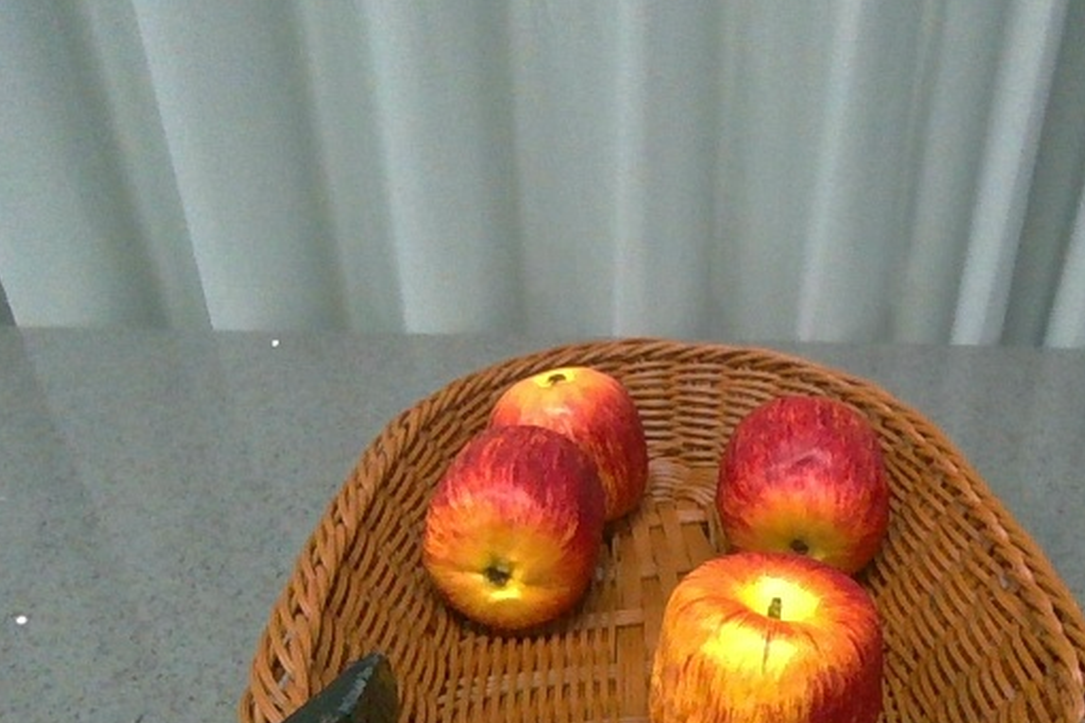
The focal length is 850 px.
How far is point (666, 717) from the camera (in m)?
0.24
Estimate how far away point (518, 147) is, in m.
0.62
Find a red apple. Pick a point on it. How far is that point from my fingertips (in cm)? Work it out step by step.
Where the fingertips would meet: at (735, 668), depth ≈ 10.2 cm
Red apple: at (800, 466), depth ≈ 31.8 cm
Ahead = object depth − fingertip depth = 31.8 − 10.2 = 21.6 cm
Right of the fingertips ≈ 4.3 cm
Down from the fingertips ≈ -3.0 cm
Distance = √(ahead² + right² + down²) = √(21.6² + 4.3² + (-3.0)²) = 22.2 cm
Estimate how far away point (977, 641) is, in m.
0.28
